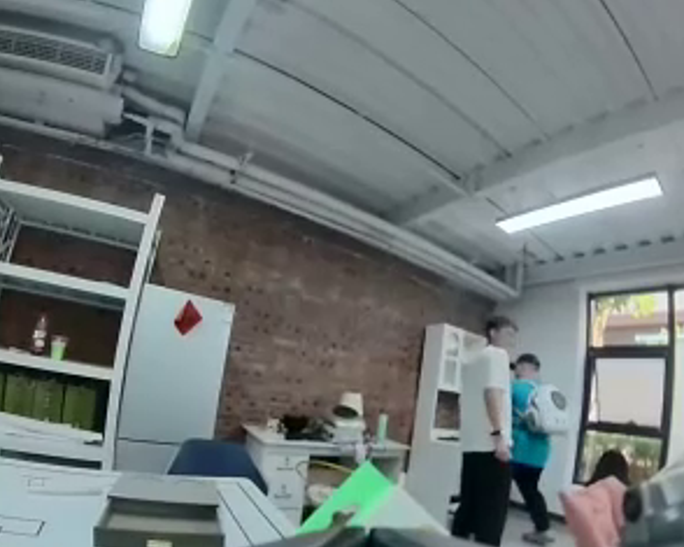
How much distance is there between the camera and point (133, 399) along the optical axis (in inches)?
64.63

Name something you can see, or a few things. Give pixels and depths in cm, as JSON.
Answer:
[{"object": "open box", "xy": [161, 520], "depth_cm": 57.0}]

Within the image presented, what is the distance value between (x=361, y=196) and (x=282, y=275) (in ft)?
3.595

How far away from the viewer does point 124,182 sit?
2.426m

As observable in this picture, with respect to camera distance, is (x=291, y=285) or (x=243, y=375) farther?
(x=291, y=285)

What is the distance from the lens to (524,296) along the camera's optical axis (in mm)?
4083

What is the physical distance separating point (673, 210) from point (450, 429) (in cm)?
295.8

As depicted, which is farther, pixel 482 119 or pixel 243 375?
pixel 243 375

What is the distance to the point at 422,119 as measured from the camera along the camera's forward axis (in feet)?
7.604

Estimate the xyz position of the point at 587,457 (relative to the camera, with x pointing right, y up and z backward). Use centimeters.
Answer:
(272.7, -190.3, -299.0)

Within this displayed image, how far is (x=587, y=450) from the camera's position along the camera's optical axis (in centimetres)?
301.7

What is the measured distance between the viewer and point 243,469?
1.316 m

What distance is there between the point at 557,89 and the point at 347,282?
2191mm

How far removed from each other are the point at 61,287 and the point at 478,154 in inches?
110.79

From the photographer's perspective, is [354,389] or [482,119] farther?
[354,389]

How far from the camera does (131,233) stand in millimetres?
2084

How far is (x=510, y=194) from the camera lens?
2.850m

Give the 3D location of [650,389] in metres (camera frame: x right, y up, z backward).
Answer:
(3.133, -1.020, -2.698)
